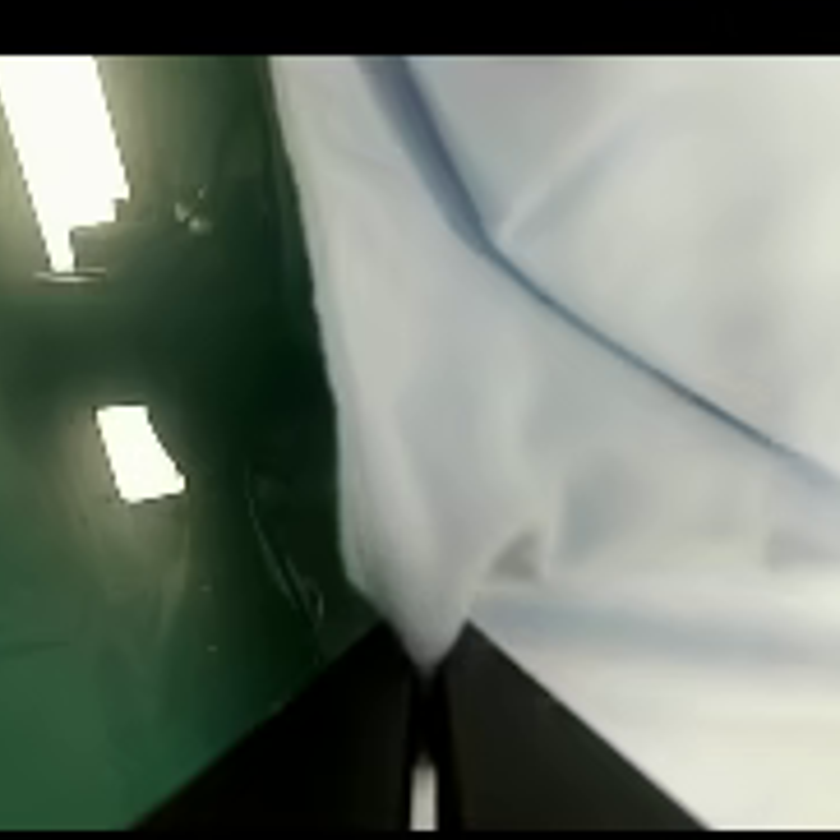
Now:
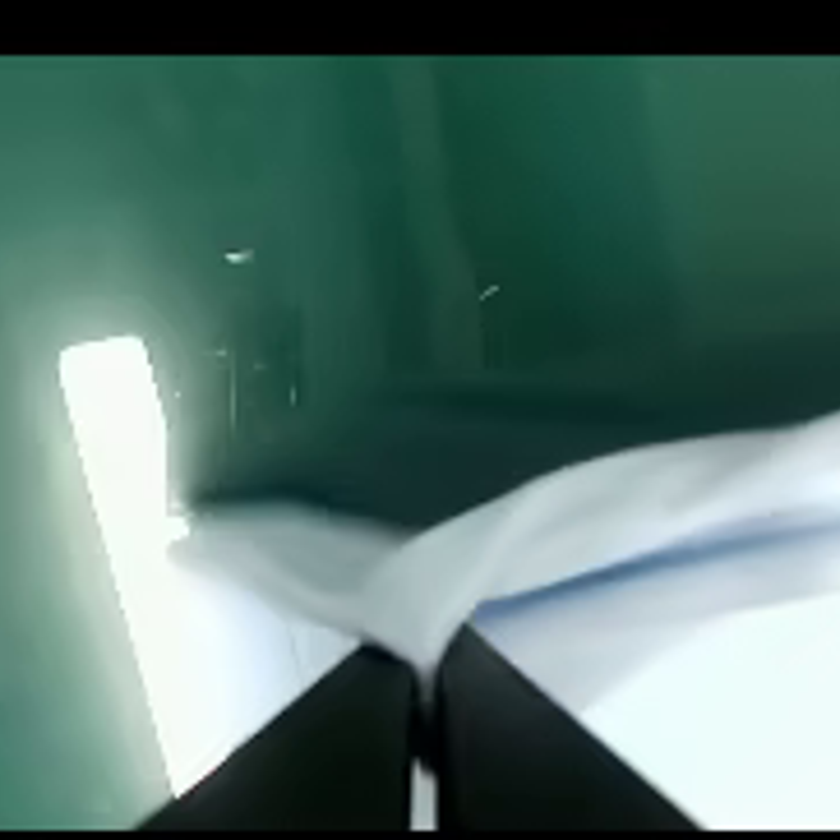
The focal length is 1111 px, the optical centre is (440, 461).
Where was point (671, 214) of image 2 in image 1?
out of view
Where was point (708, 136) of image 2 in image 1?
out of view
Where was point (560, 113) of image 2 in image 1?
out of view
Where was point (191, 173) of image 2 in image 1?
out of view
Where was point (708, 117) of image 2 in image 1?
out of view
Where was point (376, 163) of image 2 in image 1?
out of view
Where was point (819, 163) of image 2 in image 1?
out of view
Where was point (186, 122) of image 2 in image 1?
out of view
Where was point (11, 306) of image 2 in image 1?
out of view
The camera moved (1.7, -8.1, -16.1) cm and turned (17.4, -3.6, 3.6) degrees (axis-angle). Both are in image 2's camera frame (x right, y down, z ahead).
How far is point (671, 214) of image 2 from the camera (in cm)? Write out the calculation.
Match in image 1: out of view, so can't triangulate
Depth by eye: about 36.8 cm
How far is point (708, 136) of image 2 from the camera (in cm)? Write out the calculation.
Match in image 1: out of view, so can't triangulate
Depth by eye: about 36.8 cm
